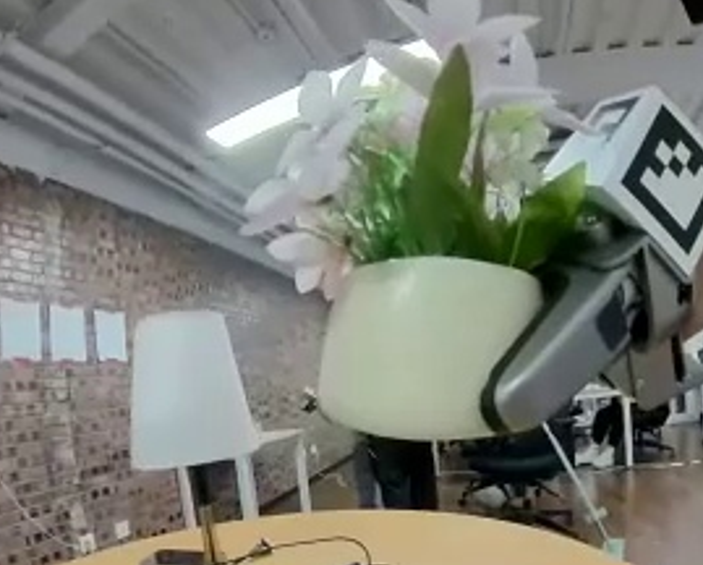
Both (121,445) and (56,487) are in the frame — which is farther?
(121,445)

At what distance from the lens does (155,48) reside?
2.049m

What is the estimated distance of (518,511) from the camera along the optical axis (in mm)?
2157

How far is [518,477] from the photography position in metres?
2.014

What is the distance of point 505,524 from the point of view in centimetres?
58.5

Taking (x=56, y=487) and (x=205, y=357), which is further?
(x=56, y=487)

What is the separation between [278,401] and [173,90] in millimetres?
2763

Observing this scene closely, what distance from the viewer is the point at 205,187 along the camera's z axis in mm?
2734

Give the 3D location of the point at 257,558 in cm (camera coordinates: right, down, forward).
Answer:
(-15.6, 44.4, 52.5)

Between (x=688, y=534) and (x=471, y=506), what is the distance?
60.61 inches

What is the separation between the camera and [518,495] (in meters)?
2.200

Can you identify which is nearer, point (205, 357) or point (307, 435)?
point (205, 357)

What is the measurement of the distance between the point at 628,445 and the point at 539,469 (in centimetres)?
175.9

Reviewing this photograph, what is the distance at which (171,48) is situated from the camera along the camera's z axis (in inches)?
81.95

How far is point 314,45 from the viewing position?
7.512ft

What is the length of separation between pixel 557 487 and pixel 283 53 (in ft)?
11.552

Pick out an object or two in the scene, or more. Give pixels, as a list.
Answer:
- cream pot [416,351]

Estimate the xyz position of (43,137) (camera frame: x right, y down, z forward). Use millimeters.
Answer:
(-1718, -934, 1944)
